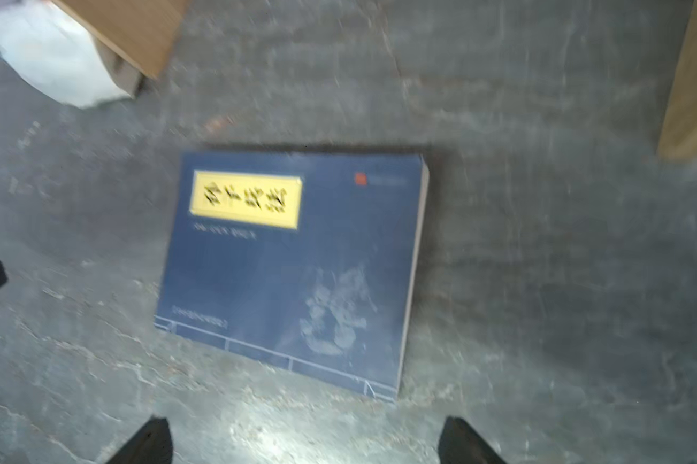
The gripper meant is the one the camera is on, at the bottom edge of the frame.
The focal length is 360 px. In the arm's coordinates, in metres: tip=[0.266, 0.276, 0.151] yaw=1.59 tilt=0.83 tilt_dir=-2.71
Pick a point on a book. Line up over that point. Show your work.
Book: pixel (291, 267)
Where the gripper would land: (388, 385)
Error right in the picture ≈ -0.057 m
Error up in the picture ≈ 0.067 m
Picture right, in the arm's axes = (cos(yaw), sin(yaw)) = (cos(1.59), sin(1.59)) = (-0.019, 1.000)
Picture up, in the arm's axes = (-sin(yaw), cos(yaw)) = (-1.000, -0.019)
Move = error right · picture right + error up · picture up = -0.057 · (-0.019, 1.000) + 0.067 · (-1.000, -0.019) = (-0.066, -0.058) m
Target = tip + move = (0.266, 0.276) + (-0.066, -0.058) = (0.200, 0.218) m
Length of the move = √((-0.066)² + (-0.058)²) = 0.088 m
Already lined up (within 0.02 m)? 0.088 ≥ 0.02, so no
